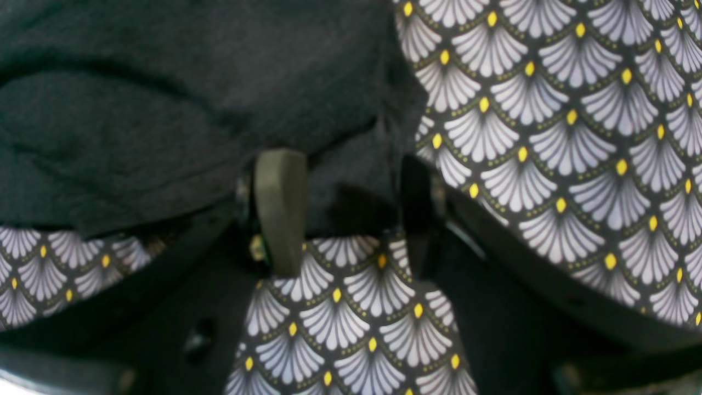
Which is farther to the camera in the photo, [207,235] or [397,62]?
[397,62]

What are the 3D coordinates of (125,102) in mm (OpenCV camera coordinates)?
(-111, -47, 146)

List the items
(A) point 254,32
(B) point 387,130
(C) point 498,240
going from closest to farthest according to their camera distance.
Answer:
(C) point 498,240, (B) point 387,130, (A) point 254,32

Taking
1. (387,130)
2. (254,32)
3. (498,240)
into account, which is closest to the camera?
(498,240)

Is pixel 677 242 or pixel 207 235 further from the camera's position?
pixel 677 242

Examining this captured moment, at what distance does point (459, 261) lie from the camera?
0.256 feet

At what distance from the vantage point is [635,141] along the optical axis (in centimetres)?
13.3

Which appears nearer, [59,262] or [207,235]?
[207,235]

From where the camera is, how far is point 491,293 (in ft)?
0.22

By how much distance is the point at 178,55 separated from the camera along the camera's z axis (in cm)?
14.2

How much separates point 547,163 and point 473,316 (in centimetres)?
9.5

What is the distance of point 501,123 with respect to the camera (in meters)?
0.14

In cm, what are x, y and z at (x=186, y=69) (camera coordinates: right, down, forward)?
(-7.8, -6.0, 14.1)

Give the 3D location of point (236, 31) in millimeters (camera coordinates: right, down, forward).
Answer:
(-55, -79, 143)

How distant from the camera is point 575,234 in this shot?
13.5 centimetres

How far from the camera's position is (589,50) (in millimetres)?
135

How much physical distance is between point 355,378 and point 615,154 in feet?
0.52

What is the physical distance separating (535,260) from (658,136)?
0.13 meters

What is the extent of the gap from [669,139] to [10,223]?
0.32m

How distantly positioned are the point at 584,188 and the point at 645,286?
0.167 feet

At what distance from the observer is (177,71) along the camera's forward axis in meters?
0.14

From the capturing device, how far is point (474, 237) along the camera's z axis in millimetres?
72

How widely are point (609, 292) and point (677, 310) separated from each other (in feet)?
0.10
